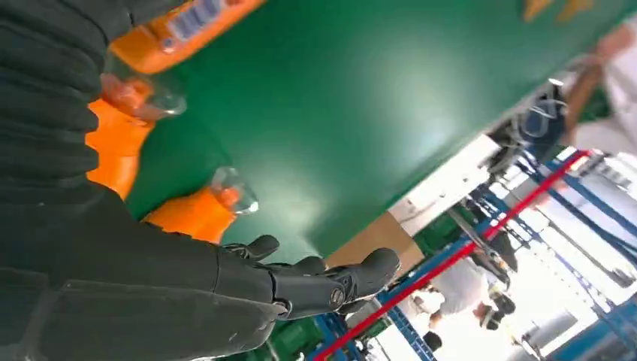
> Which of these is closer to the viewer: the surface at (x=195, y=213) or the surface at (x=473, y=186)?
the surface at (x=195, y=213)
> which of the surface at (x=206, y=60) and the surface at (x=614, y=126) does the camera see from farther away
the surface at (x=614, y=126)
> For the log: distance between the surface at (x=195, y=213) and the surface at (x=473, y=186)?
49.0in
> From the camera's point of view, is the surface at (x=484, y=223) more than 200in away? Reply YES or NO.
NO
